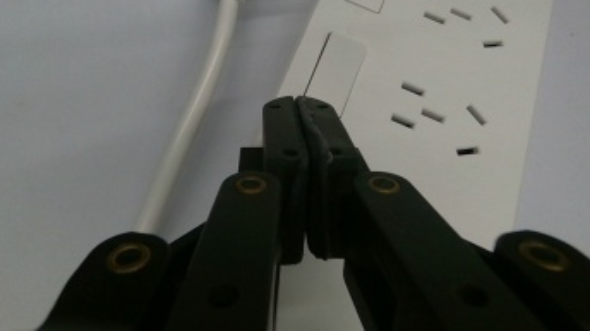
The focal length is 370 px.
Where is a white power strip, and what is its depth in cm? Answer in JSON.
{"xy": [422, 48], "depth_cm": 13.2}
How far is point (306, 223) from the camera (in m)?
0.08
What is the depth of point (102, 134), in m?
0.14
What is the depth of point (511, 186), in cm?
12.0
